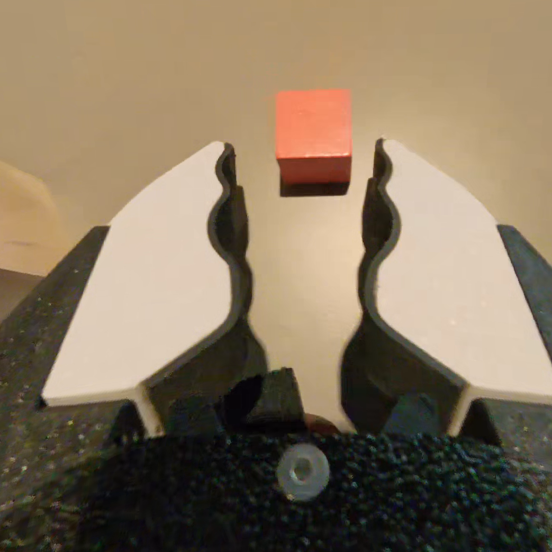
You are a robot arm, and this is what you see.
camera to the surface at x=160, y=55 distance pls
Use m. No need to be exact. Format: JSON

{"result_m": 0.17}

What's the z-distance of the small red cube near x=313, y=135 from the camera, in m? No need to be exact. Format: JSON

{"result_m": 0.13}

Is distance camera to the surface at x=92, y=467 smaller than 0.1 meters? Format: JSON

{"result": true}

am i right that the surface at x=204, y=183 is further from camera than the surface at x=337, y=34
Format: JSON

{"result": false}

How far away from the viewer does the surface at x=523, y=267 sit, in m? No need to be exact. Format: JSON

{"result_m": 0.08}

